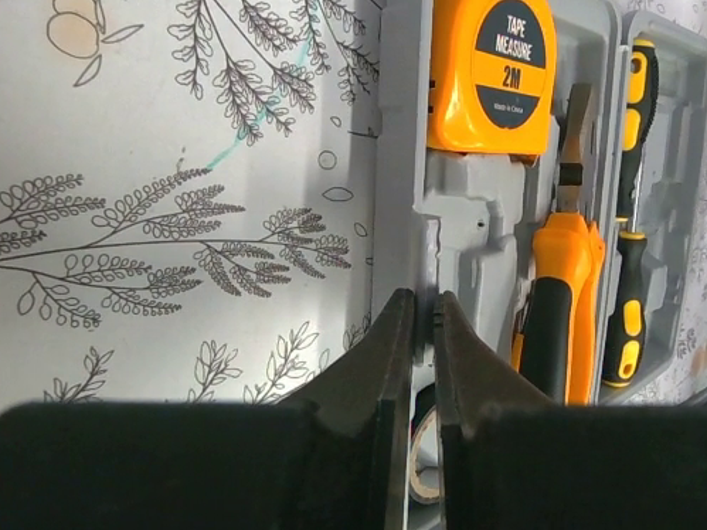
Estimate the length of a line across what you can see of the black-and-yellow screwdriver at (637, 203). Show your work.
Real span ≈ 17.6 cm
Edges: (621, 385), (652, 42)
Span in pixels = sqrt((652 - 621)^2 + (385 - 42)^2) = 344 px
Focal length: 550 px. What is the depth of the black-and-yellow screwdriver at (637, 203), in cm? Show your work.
Depth = focal length * real span / span in pixels = 550 * 17.6 / 344 = 28.1 cm
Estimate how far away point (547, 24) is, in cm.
18.5
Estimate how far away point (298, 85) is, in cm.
15.2
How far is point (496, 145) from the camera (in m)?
0.177
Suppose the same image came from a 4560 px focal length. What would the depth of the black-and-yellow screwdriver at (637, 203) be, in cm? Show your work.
Depth = focal length * real span / span in pixels = 4560 * 17.6 / 344 = 233.3 cm
